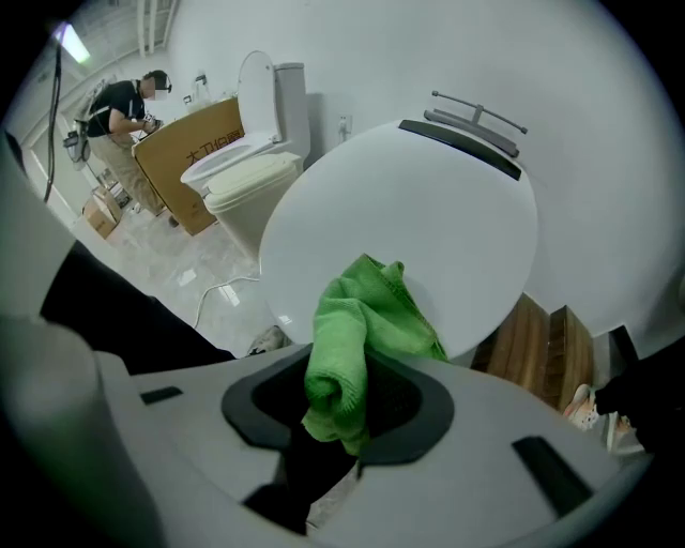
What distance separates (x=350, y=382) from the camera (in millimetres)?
74

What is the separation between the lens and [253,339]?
51.4cm

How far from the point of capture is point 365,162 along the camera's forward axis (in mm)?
234

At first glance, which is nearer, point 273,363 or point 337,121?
point 273,363

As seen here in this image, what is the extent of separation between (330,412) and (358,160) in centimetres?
31.4

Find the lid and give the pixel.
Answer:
(408, 224)

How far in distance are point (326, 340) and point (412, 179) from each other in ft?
0.759

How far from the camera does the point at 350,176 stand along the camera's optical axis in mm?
217

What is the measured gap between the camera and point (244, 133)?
0.663 meters

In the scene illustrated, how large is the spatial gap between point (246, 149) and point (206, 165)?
0.703 feet

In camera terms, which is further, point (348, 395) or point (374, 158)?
point (374, 158)

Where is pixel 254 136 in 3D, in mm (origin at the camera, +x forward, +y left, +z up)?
(602, 427, 651)

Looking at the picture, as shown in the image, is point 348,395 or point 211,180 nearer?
point 348,395

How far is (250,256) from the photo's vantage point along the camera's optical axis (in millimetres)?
529

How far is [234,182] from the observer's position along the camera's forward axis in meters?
0.348

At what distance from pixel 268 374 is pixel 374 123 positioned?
0.781 meters

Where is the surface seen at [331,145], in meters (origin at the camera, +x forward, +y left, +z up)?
(0.696, 0.050, 0.624)

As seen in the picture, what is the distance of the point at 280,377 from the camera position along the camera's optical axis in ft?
0.219

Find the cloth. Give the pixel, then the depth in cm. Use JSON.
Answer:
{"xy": [360, 341], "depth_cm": 9.5}
